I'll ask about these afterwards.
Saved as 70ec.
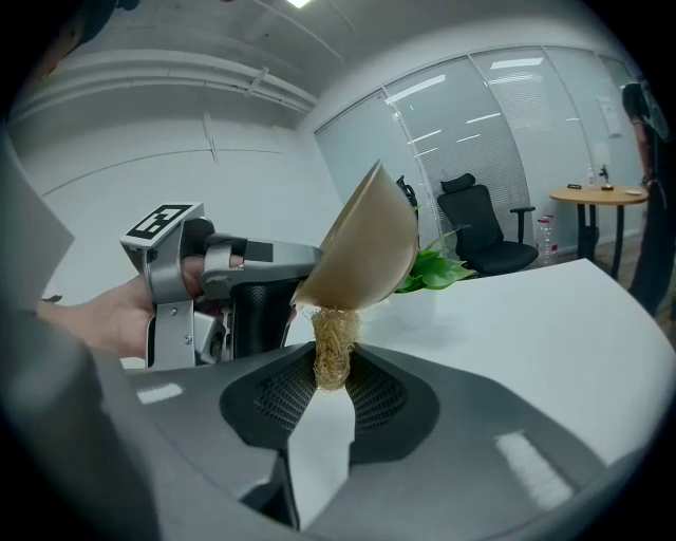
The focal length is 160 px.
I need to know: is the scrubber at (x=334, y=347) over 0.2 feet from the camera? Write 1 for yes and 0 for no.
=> 1
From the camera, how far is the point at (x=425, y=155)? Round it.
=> Approx. 4 feet
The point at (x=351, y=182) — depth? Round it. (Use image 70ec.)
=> Approx. 6 feet
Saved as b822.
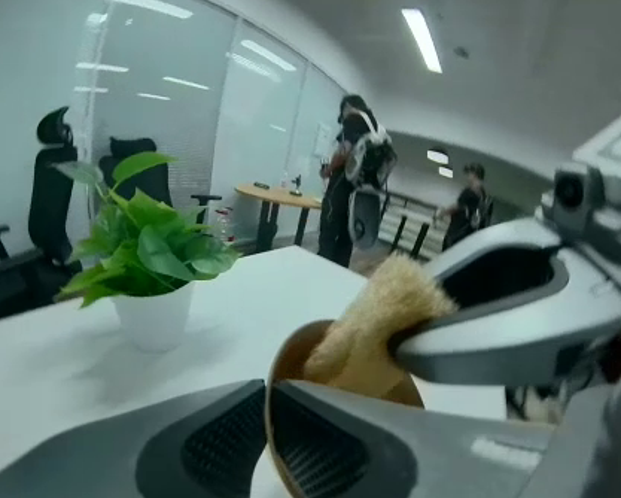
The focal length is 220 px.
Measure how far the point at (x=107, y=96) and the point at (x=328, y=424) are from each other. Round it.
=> Approx. 7 feet
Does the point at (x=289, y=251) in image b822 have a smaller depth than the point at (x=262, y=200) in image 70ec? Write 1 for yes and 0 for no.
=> 1
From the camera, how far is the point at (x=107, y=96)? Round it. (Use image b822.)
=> Approx. 3 feet
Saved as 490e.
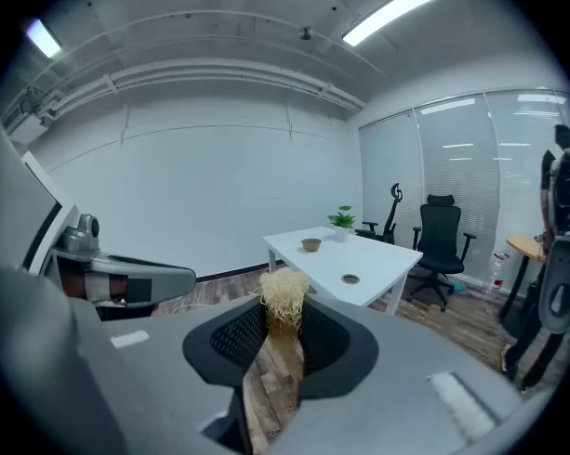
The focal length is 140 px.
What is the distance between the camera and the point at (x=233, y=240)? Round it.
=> Approx. 6 feet
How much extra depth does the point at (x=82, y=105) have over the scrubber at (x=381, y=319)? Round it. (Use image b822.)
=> Approx. 3 feet
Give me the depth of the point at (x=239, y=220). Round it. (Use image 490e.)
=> Approx. 6 feet
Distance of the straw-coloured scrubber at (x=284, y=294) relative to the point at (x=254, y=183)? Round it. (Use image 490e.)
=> Approx. 6 feet
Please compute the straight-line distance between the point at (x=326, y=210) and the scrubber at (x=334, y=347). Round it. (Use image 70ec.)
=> Approx. 7 feet
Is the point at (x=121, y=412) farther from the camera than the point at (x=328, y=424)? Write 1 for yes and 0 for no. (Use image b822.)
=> 1
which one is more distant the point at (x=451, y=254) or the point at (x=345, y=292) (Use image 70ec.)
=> The point at (x=451, y=254)
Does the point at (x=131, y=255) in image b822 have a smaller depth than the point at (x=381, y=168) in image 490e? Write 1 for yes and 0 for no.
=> 1
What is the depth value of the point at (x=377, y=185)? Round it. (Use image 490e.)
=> Approx. 7 feet
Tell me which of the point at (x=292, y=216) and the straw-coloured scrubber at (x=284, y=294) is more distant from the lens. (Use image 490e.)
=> The point at (x=292, y=216)
